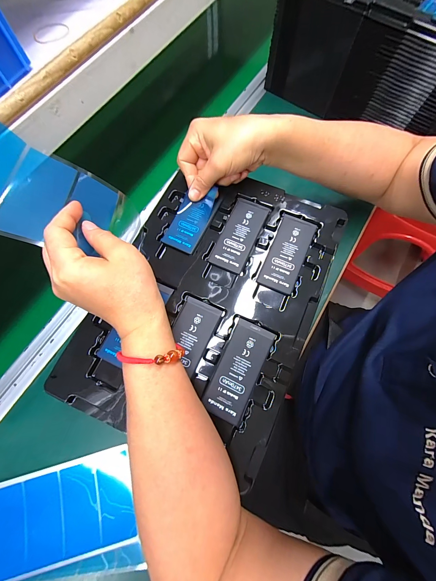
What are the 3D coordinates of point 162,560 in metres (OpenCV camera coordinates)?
(-0.039, 0.191, 0.179)

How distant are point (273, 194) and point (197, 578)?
0.369 metres

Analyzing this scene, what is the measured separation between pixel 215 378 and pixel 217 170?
0.229 metres

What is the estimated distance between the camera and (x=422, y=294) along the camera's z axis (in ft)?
0.833

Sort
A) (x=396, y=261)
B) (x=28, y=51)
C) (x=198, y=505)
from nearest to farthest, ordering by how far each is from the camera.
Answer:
(x=198, y=505) → (x=28, y=51) → (x=396, y=261)

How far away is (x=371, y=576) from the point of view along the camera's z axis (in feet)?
0.508

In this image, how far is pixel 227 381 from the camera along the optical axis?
26.3 cm

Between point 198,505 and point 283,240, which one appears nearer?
point 198,505

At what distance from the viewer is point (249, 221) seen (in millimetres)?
322

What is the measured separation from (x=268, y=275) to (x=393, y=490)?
8.36 inches

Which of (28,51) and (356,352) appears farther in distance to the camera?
(356,352)

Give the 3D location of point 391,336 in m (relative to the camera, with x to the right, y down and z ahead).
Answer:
(0.182, 0.049, 0.267)

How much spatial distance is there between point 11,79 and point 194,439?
1.083ft

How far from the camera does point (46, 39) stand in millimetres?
237

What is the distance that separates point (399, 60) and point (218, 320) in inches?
18.55

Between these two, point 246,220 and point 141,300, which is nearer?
point 141,300

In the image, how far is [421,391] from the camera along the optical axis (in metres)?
0.209

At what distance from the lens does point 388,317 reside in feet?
0.938

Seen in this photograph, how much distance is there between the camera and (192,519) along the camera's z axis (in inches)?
7.17

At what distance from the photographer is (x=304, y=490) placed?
1.303 ft

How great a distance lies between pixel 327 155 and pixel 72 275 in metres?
0.304

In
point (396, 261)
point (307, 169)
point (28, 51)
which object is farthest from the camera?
point (396, 261)

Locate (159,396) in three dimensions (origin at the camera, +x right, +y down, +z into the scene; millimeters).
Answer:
(-47, 85, 203)
